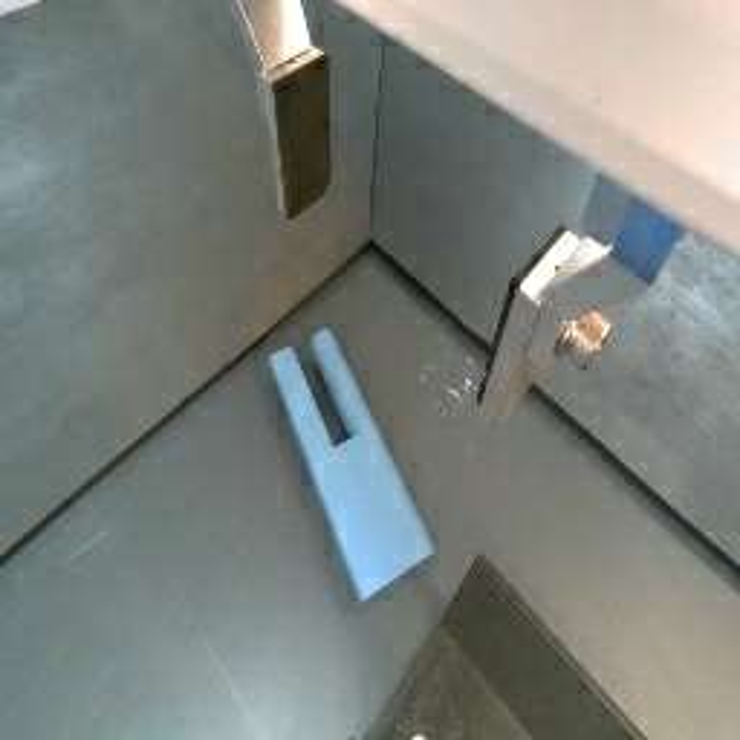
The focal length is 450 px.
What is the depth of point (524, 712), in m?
0.24
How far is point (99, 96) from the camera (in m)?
0.29
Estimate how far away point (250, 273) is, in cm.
35.5
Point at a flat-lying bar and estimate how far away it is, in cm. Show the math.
Position in the image: (351, 463)
Opposite edges: (309, 478), (384, 448)
Size in pixels = √((384 - 309)² + (478 - 448)²) = 81 px
Physical size ≈ 5.1 cm
Distance = focal length × physical size / size in pixels = 450 × 5.1 / 81 = 28.3 cm
